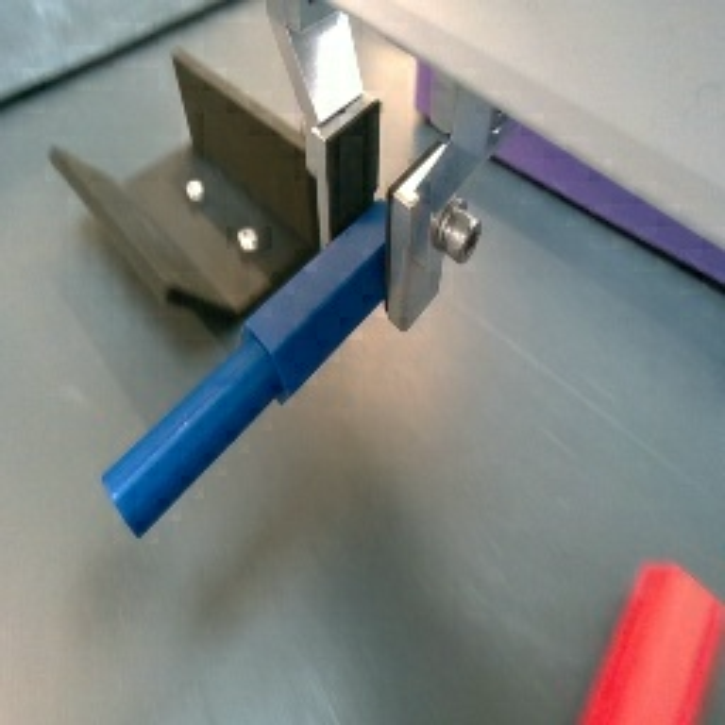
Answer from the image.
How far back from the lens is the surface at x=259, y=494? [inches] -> I'd estimate 6.9 in.
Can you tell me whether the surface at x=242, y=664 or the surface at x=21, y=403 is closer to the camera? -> It's the surface at x=242, y=664.
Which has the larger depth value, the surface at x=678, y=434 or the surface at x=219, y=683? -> Farther: the surface at x=678, y=434
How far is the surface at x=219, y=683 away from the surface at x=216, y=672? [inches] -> roughly 0.1 in
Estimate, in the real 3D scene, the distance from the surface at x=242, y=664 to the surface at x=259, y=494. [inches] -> Best guess: 1.8 in.
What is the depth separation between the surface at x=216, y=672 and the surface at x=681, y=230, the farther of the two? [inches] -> My estimate is 3.1 in.
